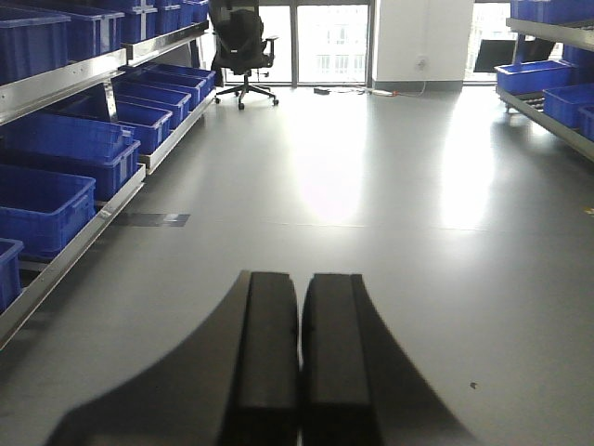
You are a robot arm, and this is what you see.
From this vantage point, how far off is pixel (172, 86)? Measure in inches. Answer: Roughly 119.2 in.
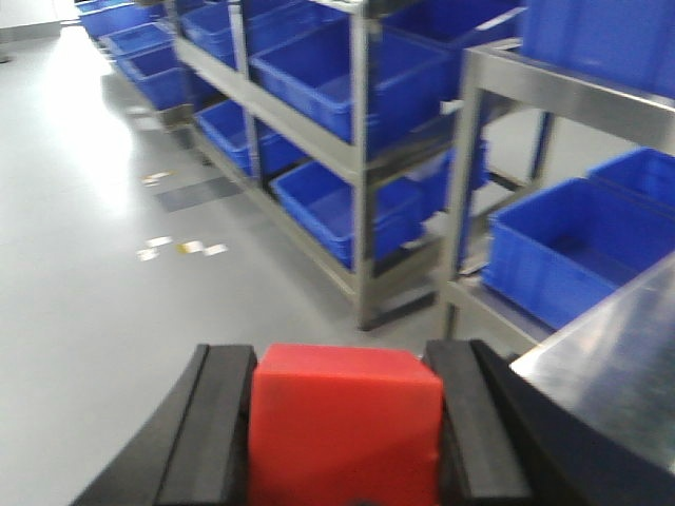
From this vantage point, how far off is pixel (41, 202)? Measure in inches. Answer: Roughly 81.6 in.
